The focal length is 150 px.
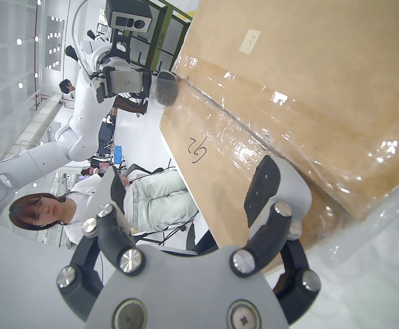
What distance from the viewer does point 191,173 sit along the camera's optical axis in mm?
214

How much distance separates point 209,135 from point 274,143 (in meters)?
0.089

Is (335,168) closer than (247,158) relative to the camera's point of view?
Yes

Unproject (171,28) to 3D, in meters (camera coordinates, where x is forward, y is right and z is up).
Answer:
(1.526, -0.237, 1.395)

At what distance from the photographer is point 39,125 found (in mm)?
4807

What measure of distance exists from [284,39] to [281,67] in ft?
0.074

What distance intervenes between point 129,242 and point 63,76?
24.574 feet

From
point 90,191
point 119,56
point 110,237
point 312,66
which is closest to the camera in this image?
point 110,237

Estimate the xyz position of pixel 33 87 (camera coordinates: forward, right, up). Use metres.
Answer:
(4.703, -5.571, 2.469)

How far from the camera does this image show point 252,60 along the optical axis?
128 millimetres

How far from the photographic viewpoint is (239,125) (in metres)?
0.143

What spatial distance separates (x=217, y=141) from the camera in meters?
0.172

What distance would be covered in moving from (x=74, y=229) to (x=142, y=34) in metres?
1.884

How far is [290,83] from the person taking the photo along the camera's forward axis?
10.0 cm

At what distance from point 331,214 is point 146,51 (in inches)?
82.63

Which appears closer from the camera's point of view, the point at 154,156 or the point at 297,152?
the point at 297,152

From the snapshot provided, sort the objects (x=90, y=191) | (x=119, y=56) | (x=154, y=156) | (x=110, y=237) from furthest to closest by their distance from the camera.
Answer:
(x=154, y=156) > (x=90, y=191) > (x=119, y=56) > (x=110, y=237)

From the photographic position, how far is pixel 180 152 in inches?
9.63

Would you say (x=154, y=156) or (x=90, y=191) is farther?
(x=154, y=156)

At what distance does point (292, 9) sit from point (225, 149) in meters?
0.128

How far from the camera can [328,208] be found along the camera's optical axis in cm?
8.3

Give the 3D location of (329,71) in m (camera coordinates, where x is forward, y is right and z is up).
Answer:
(0.080, 0.081, 0.052)

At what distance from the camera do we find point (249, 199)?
96 mm
